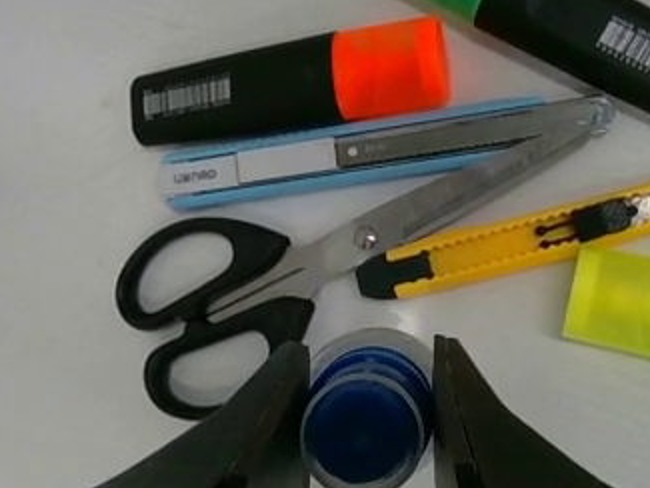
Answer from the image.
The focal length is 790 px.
Input: I'd like to know the distance between the yellow cutter at pixel (471,255) and the orange-and-black marker at pixel (369,71).
[a] 0.7 in
[b] 4.4 in
[c] 2.4 in
[d] 1.3 in
Output: c
Input: Do you know how wide the orange-and-black marker at pixel (369,71) is?
[a] 0.3 in
[b] 0.6 in
[c] 1.0 in
Output: c
